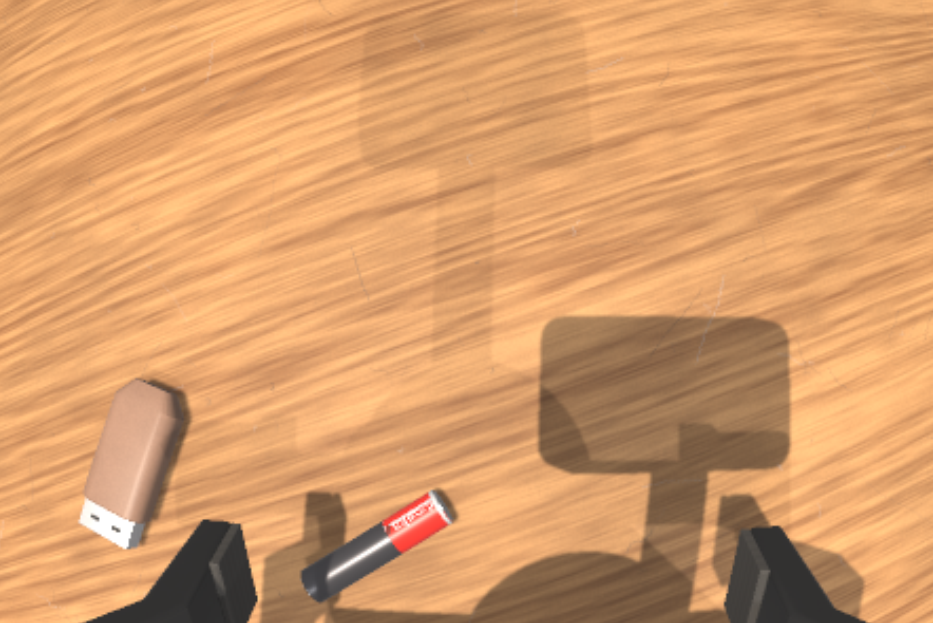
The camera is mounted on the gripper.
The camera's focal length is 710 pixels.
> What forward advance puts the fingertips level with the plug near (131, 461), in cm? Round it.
Approximately 4 centimeters.
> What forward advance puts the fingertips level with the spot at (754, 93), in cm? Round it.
Approximately 11 centimeters.
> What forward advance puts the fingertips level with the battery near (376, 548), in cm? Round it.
Approximately 3 centimeters.
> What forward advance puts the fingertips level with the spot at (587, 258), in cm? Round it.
Approximately 8 centimeters.
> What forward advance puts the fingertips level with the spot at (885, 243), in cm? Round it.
Approximately 8 centimeters.
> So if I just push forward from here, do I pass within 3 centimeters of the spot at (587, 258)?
No.
